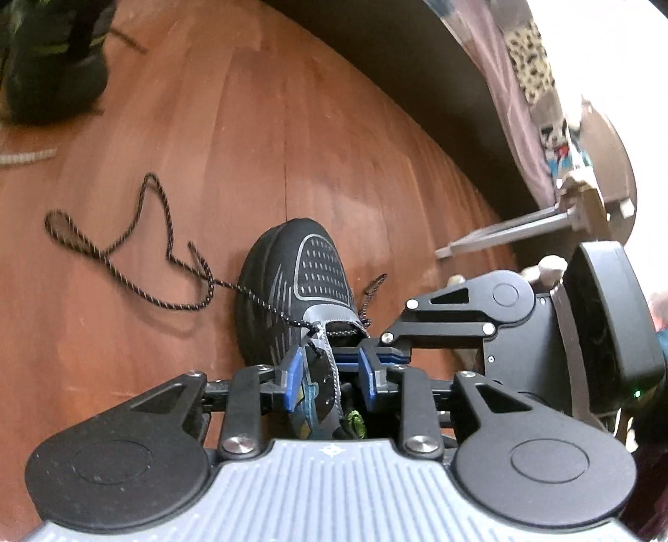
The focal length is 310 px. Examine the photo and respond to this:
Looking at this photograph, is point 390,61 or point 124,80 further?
point 390,61

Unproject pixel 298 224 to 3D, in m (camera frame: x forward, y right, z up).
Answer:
(0.237, -0.025, 0.042)

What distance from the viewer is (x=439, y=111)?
75.4 cm

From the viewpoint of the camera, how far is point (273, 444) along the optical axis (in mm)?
60

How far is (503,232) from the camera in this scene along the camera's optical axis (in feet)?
1.53

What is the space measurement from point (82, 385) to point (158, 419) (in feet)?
0.43

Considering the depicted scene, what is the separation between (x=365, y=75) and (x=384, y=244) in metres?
0.49

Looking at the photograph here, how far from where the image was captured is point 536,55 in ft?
1.84

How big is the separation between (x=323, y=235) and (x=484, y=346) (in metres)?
0.15

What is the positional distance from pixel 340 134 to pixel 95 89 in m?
0.35

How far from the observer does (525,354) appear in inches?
5.97

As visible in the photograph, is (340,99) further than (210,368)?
Yes

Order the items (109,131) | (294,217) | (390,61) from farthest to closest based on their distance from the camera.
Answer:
1. (390,61)
2. (294,217)
3. (109,131)

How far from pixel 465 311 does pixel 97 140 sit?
11.52 inches

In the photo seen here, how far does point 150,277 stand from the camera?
19.0 centimetres

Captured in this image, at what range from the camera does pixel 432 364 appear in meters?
0.43

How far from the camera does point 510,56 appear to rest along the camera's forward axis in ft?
1.86

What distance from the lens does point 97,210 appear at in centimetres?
16.8

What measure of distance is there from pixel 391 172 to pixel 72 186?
484 mm

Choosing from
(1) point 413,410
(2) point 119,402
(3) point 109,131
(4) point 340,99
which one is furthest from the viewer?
(4) point 340,99

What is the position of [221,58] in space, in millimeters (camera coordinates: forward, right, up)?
(296, -135, 271)

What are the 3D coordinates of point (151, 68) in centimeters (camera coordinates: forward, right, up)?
(22.1, -18.0, 21.1)

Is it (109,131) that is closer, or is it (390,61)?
(109,131)
